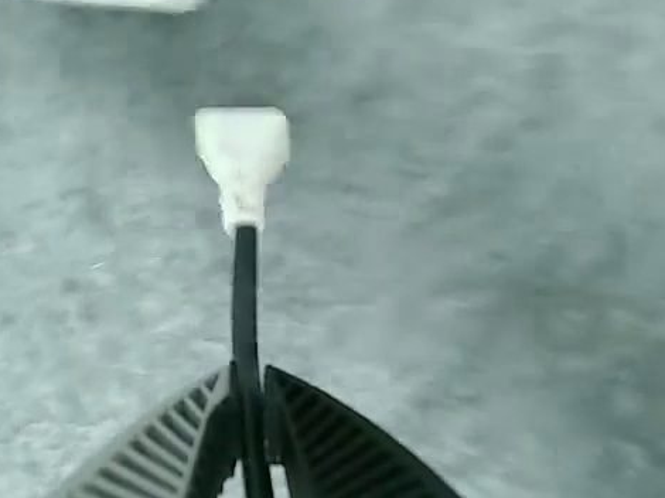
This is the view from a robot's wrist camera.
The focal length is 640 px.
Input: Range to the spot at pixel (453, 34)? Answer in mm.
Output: 184 mm from the camera.
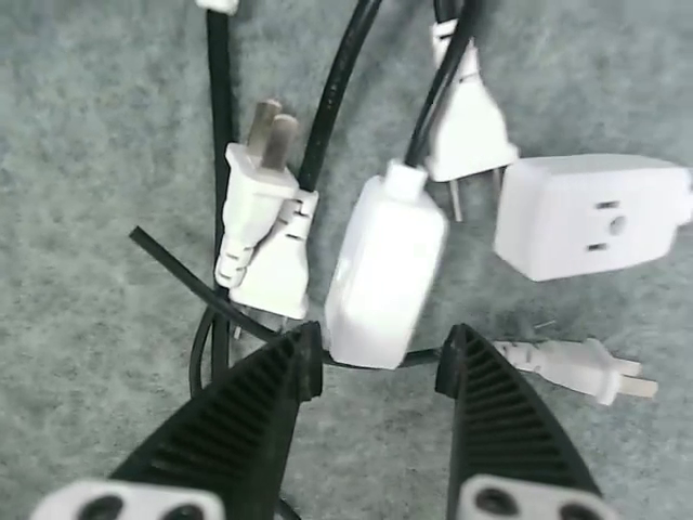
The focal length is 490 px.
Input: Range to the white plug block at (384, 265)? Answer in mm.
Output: 130 mm from the camera.
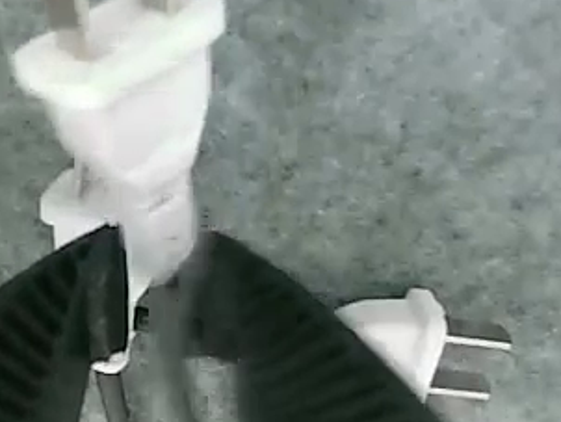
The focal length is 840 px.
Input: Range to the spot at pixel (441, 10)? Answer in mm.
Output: 146 mm from the camera.
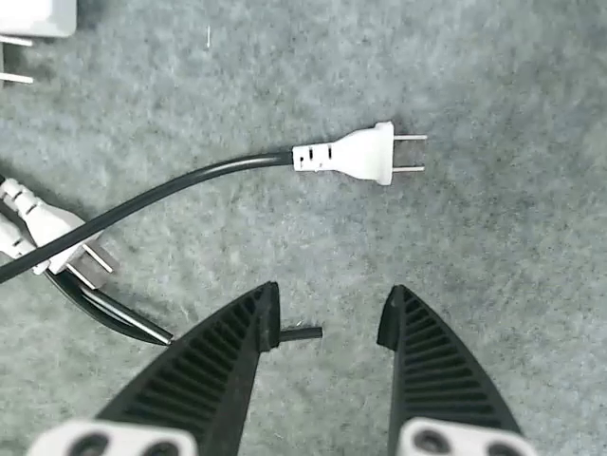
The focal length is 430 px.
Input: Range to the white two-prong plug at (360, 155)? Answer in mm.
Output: 169 mm from the camera.
